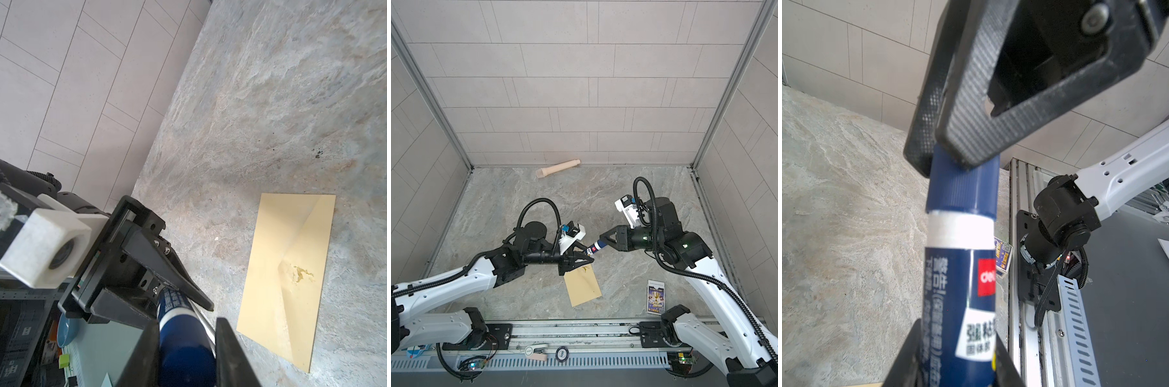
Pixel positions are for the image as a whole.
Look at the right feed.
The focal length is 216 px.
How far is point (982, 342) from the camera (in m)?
0.066
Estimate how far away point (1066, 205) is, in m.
0.316
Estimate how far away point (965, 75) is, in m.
0.062
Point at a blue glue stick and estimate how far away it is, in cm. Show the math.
Position in the image: (958, 269)
Opposite edges: (924, 267), (995, 268)
Size in the image = sqrt((995 - 924)**2 + (268 - 267)**2) = 71 px
Physical size ~ 2.3 cm
Depth = focal length * physical size / size in the image = 216 * 2.3 / 71 = 7.0 cm
